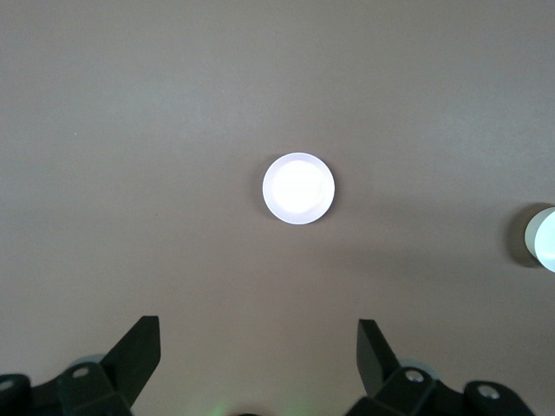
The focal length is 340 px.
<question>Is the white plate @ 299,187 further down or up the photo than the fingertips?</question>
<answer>up</answer>
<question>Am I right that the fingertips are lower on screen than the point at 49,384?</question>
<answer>no</answer>
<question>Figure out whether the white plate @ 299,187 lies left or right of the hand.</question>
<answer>right</answer>
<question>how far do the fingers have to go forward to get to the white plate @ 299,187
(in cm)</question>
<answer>43.6 centimetres</answer>
